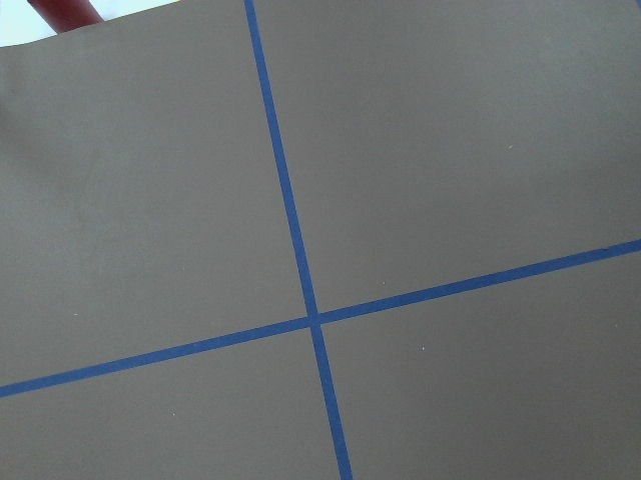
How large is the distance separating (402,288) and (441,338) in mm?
56

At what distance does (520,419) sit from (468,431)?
0.146 ft

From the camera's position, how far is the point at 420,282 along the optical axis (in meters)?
0.429

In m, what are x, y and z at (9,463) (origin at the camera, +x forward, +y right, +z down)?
(0.427, -0.288, 0.206)

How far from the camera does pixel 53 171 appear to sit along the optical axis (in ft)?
1.661

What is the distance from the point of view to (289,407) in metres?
0.412

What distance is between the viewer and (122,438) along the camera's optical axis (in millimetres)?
422

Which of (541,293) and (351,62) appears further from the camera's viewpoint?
(351,62)

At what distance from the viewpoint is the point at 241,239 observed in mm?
460

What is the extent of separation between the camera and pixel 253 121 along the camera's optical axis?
0.495 metres

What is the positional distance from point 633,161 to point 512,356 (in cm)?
22.0

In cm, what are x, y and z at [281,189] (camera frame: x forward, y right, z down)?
(46.9, -3.9, -5.3)

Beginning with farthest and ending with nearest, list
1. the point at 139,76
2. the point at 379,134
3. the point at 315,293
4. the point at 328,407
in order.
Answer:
the point at 139,76
the point at 379,134
the point at 315,293
the point at 328,407

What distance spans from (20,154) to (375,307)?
1.397 feet

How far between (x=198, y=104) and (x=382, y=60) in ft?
0.669

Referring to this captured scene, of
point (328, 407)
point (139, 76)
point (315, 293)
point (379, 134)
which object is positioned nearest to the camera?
point (328, 407)

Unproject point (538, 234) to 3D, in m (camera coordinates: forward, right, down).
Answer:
(0.428, 0.201, -0.007)

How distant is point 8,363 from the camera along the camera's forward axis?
0.453 metres

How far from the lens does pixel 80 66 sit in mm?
541

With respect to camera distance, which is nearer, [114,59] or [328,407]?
[328,407]

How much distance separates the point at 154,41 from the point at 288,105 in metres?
0.186

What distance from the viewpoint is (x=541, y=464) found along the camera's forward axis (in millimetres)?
378

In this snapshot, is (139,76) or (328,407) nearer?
(328,407)
